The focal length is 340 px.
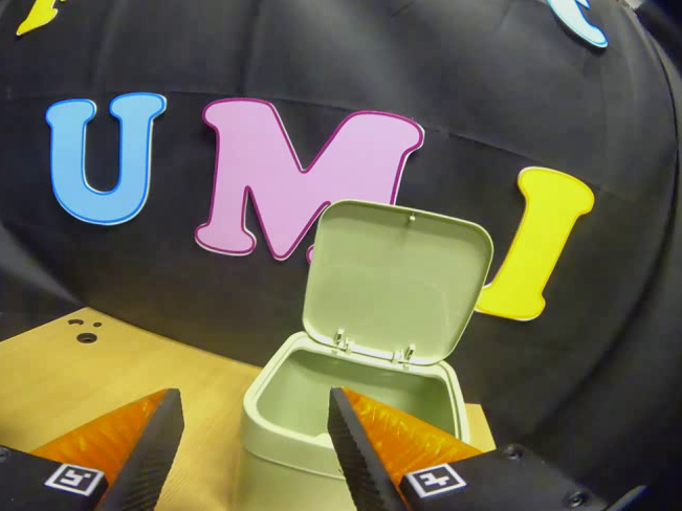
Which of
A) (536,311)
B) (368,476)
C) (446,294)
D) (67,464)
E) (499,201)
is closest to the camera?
(67,464)

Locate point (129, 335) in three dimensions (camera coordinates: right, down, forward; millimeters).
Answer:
(-511, 233, 691)

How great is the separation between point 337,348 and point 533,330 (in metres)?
0.426

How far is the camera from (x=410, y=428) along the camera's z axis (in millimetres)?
110

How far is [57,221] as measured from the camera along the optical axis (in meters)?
0.561

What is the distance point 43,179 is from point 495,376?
1.112 meters

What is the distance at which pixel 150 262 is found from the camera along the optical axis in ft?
1.979

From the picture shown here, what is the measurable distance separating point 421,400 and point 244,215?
418 millimetres

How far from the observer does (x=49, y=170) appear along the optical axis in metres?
0.502

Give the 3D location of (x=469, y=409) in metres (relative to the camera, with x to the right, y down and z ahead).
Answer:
(0.329, 0.401, 0.678)

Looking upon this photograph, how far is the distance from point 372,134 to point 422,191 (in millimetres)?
121

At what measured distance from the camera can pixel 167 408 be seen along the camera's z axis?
0.109 metres

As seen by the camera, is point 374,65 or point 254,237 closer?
point 374,65

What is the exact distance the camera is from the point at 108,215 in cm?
54.5

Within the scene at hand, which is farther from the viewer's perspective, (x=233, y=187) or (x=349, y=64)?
(x=233, y=187)

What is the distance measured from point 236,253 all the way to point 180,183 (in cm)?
17.4

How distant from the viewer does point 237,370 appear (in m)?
0.678

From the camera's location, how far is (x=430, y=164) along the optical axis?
48.4 cm

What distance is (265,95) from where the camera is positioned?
46.7 cm

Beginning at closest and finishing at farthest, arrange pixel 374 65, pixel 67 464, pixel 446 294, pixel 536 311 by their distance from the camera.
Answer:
pixel 67 464 < pixel 446 294 < pixel 374 65 < pixel 536 311

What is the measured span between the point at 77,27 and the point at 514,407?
1382mm

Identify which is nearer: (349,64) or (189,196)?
(349,64)

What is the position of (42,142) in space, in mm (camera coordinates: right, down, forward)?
(-630, -292, 477)
